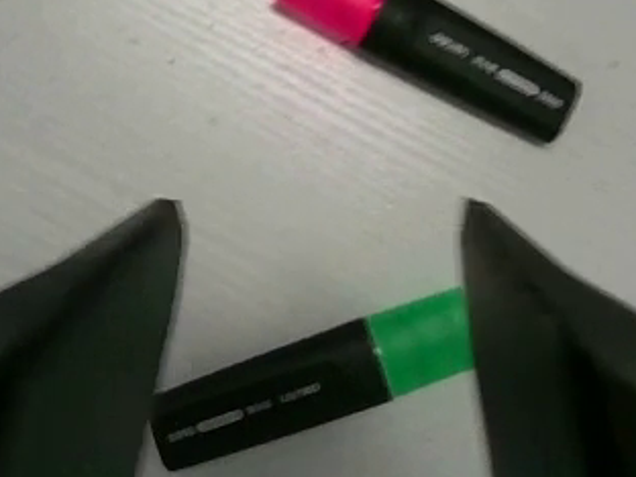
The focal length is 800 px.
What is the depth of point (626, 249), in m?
0.274
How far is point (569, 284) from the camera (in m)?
0.103
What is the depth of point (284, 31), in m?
0.267
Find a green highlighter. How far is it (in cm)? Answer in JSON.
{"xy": [361, 363], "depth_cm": 24.6}
